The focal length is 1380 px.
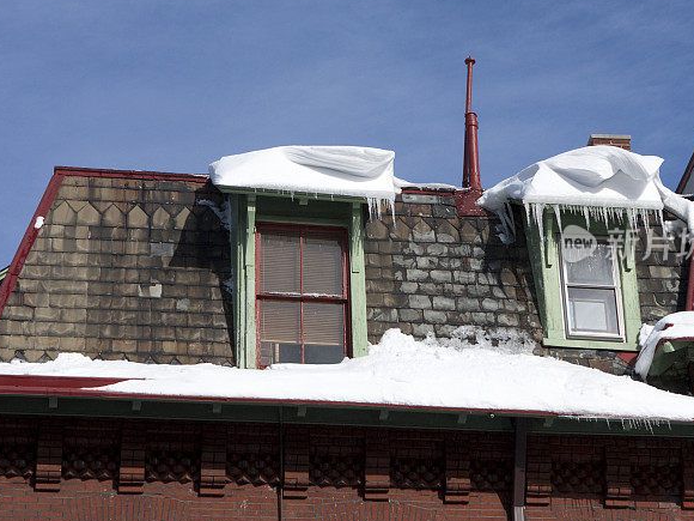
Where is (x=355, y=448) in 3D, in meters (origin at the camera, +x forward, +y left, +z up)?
(13.55, -0.09, -1.84)

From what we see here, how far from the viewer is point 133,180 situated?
50.9 feet

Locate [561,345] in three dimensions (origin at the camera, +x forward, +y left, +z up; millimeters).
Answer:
(14909, -2320, -918)

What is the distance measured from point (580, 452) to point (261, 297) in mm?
3699

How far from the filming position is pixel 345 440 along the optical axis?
13.5 m

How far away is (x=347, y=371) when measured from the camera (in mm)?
13866

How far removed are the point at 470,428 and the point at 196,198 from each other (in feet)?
13.6

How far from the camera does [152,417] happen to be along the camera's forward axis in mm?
13208

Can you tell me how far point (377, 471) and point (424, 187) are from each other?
393 centimetres

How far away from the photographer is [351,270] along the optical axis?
15.0 meters

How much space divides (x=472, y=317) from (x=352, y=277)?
4.50 ft

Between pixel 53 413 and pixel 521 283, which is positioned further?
pixel 521 283

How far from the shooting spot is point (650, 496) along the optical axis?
13.9 meters

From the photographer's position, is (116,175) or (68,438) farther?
(116,175)

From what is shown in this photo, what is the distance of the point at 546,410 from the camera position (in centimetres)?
1328

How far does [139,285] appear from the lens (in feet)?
47.5

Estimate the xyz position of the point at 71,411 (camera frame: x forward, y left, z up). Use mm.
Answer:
(13075, 2611, -1427)

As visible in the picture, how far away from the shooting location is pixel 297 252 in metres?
15.2

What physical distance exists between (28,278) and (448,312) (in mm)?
4467

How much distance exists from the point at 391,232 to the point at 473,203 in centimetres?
114
